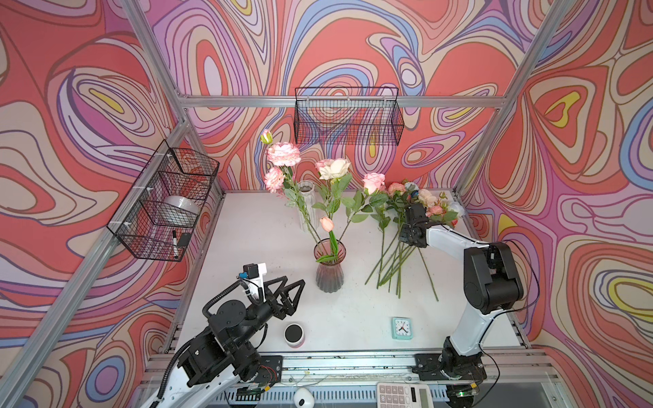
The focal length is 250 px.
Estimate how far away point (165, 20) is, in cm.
74.4
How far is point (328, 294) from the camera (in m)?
0.89
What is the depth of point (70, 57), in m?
0.54
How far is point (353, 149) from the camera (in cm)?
111.5
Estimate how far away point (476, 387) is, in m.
0.71
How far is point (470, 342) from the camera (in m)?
0.60
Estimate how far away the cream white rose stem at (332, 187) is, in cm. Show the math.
Edges: (331, 216), (334, 158)
Actual size ≈ 17.4 cm
Apparent size = √((334 - 331)² + (216 - 158)²) = 58 px
Depth = focal length · actual size / apparent size = 250 · 17.4 / 58 = 75.0 cm
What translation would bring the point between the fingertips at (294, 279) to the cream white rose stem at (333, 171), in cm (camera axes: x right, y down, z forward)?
10.5, -29.5, 1.4
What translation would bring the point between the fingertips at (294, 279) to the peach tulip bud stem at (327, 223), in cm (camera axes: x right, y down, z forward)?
8.9, -14.9, 5.0
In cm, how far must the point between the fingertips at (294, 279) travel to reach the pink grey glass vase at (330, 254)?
16.8
